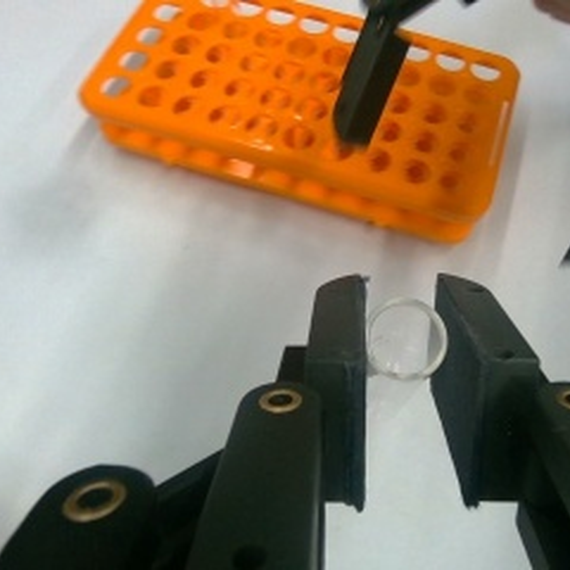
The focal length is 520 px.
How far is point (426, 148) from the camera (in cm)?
30.0
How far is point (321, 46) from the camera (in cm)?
31.6
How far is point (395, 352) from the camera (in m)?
0.094
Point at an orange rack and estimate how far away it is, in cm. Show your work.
Position in the image: (300, 108)
Endpoints: (113, 44), (500, 158)
Size in the image = sqrt((500 - 113)**2 + (158 - 44)**2) = 403 px
True size ~ 23.9 cm
Depth = focal length * true size / size in the image = 520 * 23.9 / 403 = 30.8 cm
